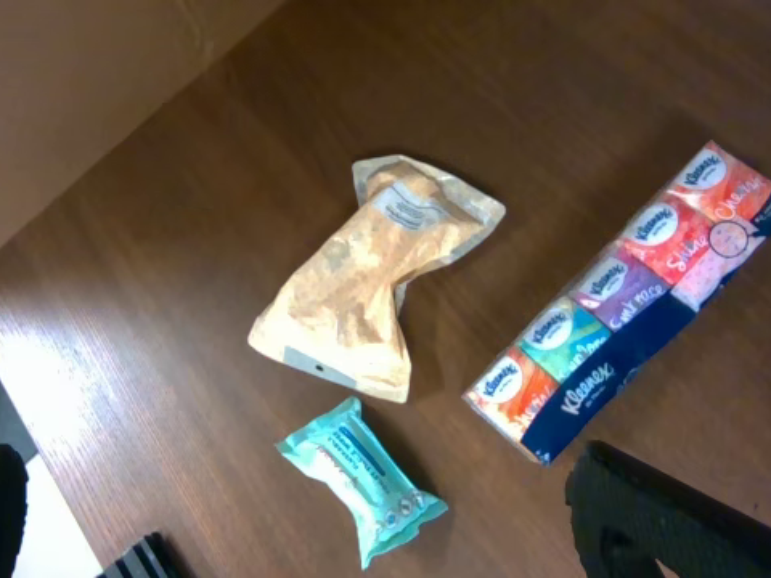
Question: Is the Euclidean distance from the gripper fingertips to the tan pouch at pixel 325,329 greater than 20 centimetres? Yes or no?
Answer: yes

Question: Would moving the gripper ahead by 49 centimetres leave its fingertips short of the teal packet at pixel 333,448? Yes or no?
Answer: no

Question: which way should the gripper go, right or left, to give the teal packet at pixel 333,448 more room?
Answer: left

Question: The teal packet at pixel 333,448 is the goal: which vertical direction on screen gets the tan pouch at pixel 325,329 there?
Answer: down

